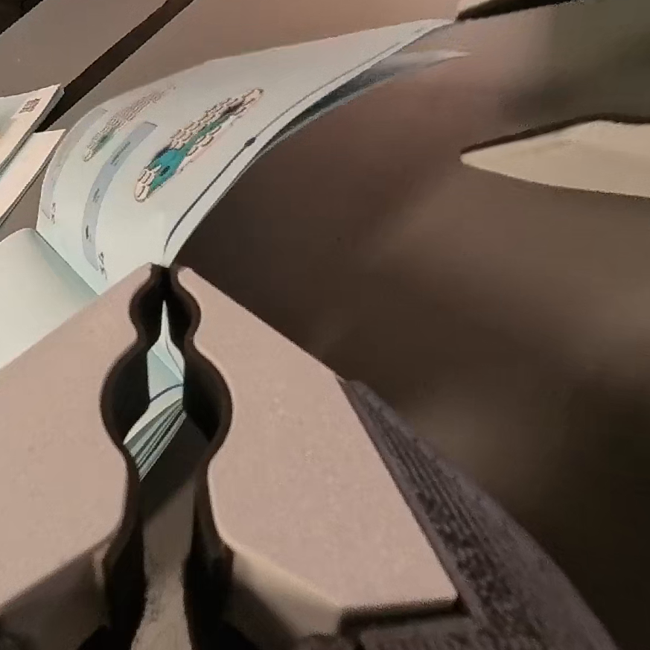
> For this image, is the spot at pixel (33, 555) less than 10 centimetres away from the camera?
Yes
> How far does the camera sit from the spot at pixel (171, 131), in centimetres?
17.7 centimetres
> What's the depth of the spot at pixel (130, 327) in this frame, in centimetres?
10.3 centimetres
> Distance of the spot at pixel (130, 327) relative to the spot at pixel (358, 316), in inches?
4.3 inches
